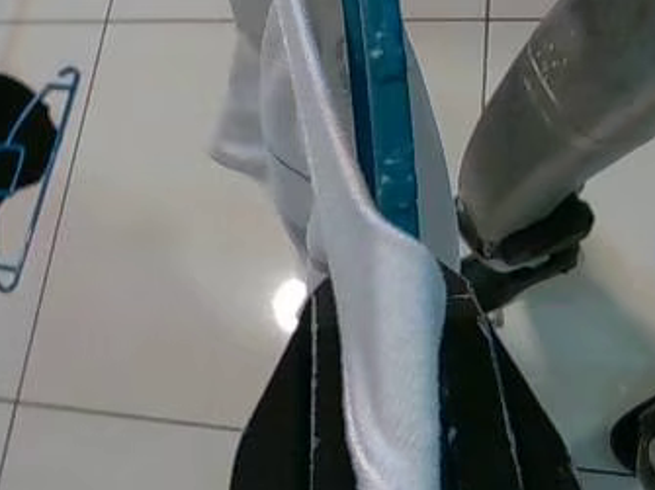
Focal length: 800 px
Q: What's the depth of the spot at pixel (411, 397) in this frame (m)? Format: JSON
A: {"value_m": 0.070}
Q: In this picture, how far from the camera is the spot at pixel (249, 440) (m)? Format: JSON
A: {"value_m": 0.078}
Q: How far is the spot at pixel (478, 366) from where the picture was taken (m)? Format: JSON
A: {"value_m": 0.078}
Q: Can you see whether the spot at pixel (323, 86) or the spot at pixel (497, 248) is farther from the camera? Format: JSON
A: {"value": "spot at pixel (497, 248)"}
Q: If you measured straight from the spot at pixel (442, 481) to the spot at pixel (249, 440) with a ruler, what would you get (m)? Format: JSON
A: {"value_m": 0.020}
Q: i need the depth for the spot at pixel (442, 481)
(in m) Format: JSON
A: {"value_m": 0.068}
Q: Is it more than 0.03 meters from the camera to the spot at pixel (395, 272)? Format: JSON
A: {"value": true}
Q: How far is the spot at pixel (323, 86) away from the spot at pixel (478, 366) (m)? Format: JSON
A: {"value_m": 0.034}
